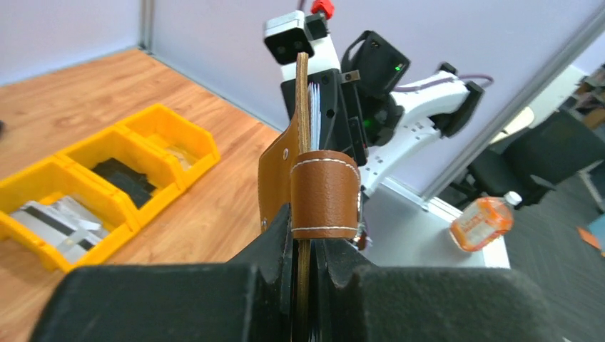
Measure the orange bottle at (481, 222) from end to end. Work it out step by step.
True size ≈ 20.2 cm
Edge pixels: (454, 240), (520, 197)
Size in the image = √((520 − 454)² + (240 − 197)²) = 79 px
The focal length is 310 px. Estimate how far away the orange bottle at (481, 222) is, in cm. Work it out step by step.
Distance from the camera = focal length × true size / size in the image = 310 × 20.2 / 79 = 79.3 cm
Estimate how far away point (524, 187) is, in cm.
222.5
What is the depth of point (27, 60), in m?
0.679
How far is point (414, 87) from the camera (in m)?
0.492
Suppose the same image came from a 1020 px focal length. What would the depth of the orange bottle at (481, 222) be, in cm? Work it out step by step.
Distance from the camera = focal length × true size / size in the image = 1020 × 20.2 / 79 = 260.8 cm
